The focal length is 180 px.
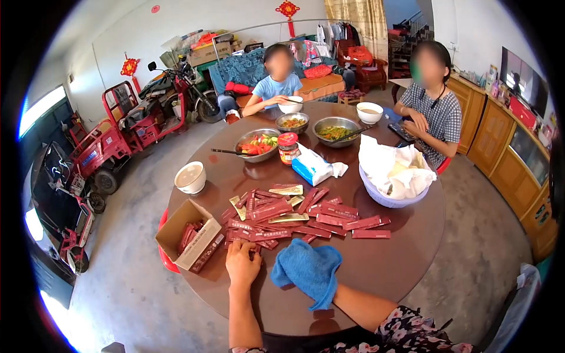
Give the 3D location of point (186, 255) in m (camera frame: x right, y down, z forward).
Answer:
(-0.272, 0.203, 0.385)

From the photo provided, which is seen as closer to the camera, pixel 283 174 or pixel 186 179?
pixel 186 179

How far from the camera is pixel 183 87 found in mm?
2028

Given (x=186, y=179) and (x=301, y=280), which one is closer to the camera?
(x=301, y=280)

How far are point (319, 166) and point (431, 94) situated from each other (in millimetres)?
784

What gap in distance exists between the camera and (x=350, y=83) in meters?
2.237

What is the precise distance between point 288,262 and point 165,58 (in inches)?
154.54

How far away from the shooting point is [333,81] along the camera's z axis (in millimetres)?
2150

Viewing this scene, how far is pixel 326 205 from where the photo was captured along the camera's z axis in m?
0.521

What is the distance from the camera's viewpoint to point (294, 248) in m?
0.382

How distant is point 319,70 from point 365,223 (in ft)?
8.136

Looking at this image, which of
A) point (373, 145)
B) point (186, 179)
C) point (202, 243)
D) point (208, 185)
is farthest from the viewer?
point (208, 185)

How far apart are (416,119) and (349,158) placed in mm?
458

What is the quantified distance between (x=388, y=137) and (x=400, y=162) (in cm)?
33.3

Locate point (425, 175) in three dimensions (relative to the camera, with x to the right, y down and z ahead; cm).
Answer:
(38.7, -0.9, 40.8)

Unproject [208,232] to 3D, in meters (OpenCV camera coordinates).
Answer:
(-0.221, 0.147, 0.438)

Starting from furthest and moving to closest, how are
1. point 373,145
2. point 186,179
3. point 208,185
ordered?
point 208,185
point 186,179
point 373,145

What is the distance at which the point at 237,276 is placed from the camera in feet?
1.177

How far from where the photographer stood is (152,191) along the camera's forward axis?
1908mm

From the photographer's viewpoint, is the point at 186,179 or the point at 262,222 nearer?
the point at 262,222

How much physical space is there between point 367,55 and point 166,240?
12.766ft

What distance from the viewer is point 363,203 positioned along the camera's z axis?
0.605m

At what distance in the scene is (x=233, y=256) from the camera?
0.389 meters
